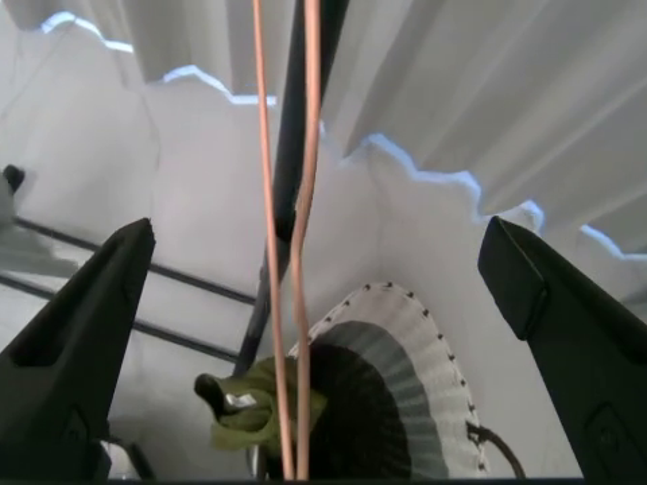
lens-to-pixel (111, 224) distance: 105.8 cm
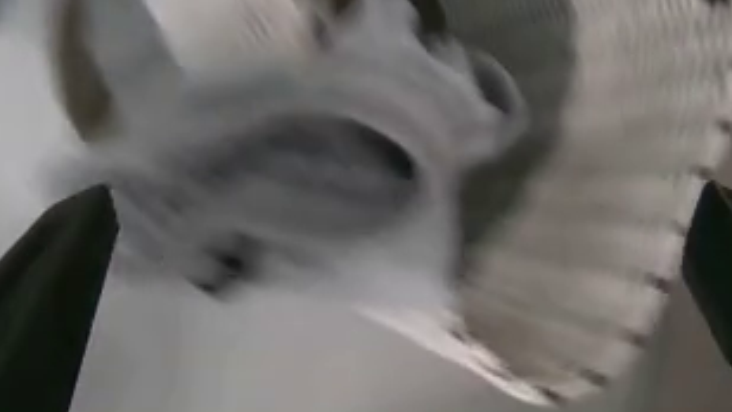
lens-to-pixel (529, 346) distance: 44.4 cm
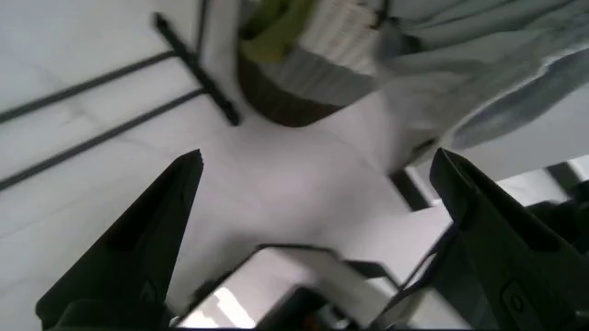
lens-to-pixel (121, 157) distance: 73.3 cm
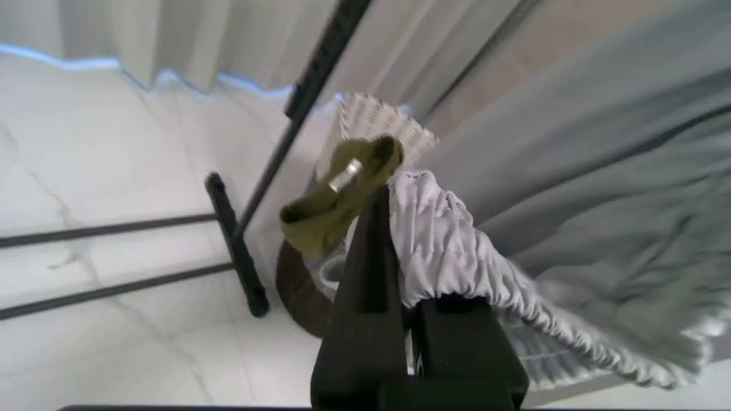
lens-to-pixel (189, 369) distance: 73.6 cm
